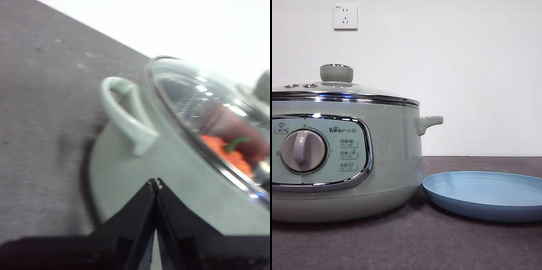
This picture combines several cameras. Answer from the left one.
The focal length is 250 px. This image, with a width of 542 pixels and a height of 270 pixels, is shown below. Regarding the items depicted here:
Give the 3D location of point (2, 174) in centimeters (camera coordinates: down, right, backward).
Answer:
(3.7, -12.1, -24.7)

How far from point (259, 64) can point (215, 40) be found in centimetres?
19.0

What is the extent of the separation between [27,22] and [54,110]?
0.894 feet

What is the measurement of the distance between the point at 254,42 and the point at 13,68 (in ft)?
2.293

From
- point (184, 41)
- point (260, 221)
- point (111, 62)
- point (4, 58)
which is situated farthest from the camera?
point (184, 41)

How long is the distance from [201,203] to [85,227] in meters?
0.117

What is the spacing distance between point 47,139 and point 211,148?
201 mm

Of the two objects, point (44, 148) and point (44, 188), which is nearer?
point (44, 188)

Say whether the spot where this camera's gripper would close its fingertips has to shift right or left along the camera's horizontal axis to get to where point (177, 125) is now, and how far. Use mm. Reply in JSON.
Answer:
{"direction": "right", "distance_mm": 23}

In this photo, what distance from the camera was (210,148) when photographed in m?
0.184

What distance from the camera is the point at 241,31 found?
0.749 meters

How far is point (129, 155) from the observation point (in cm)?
22.9

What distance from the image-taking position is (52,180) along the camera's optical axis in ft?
0.877

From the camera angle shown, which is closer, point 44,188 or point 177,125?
point 177,125

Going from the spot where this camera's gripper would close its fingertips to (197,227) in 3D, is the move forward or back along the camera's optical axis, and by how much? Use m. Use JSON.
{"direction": "back", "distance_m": 0.051}

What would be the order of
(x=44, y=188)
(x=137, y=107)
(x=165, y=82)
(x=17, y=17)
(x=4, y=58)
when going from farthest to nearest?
(x=17, y=17)
(x=4, y=58)
(x=165, y=82)
(x=44, y=188)
(x=137, y=107)

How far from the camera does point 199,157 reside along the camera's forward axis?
7.22 inches

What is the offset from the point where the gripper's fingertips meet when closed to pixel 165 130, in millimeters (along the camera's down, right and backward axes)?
(-31, 14, -68)

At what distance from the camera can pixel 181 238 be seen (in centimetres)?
7.2

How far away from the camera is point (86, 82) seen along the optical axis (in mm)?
457

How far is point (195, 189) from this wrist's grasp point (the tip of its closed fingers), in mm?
68

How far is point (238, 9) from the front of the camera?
2.323 feet

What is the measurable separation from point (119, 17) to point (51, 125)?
47.5cm

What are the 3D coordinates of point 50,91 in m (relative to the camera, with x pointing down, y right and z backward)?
(-0.063, -0.121, -0.383)

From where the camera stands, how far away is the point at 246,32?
75.2 cm

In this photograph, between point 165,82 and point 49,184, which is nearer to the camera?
point 49,184

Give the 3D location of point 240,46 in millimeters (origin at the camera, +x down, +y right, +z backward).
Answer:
(-276, 329, -779)
